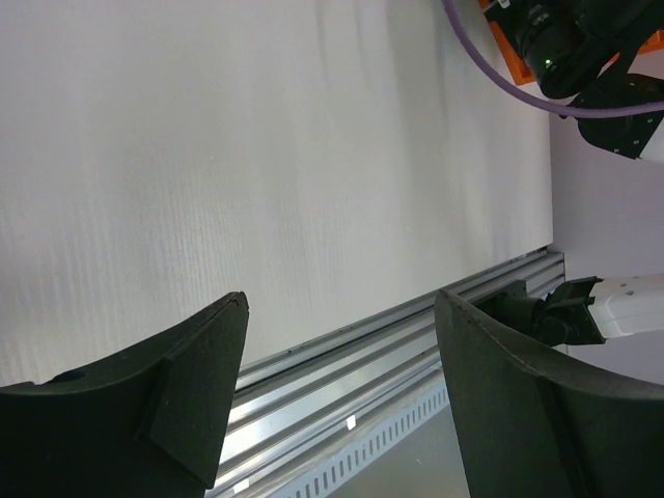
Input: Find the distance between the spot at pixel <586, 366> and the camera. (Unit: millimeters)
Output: 81 millimeters
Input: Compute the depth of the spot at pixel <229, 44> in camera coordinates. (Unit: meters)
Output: 0.311 meters
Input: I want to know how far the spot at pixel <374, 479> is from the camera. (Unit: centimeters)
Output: 45.0 centimeters
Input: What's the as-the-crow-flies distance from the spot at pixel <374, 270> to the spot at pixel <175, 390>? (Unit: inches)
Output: 14.1 inches
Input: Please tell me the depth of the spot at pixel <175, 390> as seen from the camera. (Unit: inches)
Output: 3.4 inches
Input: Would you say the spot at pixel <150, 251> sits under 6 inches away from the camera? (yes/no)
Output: no
